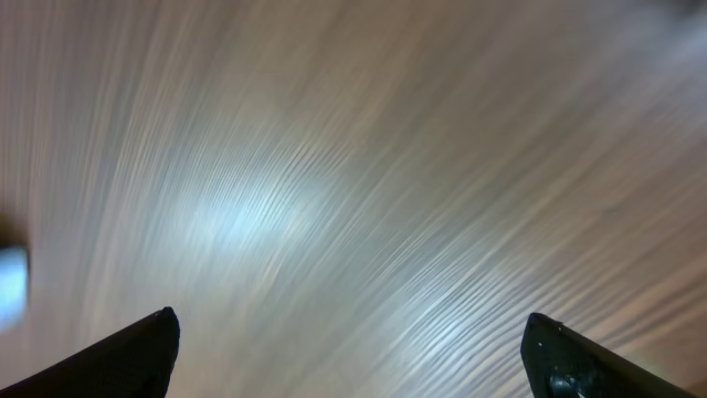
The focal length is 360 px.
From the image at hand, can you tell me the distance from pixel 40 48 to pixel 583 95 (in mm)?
350

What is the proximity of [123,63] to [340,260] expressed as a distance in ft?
0.67

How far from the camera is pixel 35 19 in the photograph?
9.23 inches

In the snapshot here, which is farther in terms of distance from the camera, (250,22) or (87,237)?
(87,237)

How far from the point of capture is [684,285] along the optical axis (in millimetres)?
243

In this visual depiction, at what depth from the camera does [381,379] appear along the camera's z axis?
334 mm

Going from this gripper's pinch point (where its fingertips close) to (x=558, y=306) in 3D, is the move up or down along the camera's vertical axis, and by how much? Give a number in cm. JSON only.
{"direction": "down", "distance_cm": 4.7}

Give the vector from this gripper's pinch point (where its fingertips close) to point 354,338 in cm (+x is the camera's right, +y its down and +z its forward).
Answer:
(0.4, 9.0, 22.1)

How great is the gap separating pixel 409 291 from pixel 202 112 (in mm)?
202

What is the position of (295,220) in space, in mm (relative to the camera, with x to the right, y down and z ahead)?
(-41, 17, 271)

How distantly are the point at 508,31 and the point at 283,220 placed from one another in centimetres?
19.2

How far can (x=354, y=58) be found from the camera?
0.705 ft

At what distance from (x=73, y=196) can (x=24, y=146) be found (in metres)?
0.05

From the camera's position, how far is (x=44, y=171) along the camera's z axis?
289 mm

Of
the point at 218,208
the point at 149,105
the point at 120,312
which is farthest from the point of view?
the point at 120,312

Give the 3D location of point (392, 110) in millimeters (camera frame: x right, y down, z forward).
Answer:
(26, -55, 224)

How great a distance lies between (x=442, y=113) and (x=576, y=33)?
0.08 metres

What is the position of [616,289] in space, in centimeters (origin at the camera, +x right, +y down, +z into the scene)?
(19.0, 6.5, 25.3)

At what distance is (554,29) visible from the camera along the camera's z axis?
0.628 ft

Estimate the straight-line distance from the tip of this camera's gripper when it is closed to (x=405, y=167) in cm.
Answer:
15.9

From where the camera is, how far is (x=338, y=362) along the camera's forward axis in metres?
0.33

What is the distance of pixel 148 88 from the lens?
0.24m

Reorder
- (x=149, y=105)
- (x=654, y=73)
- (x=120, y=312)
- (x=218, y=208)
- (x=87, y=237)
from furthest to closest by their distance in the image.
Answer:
1. (x=120, y=312)
2. (x=87, y=237)
3. (x=218, y=208)
4. (x=149, y=105)
5. (x=654, y=73)

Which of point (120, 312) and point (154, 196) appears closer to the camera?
point (154, 196)

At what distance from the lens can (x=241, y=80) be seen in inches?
9.11

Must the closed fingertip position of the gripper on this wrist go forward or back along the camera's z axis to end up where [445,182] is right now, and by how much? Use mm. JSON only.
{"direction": "forward", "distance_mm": 145}
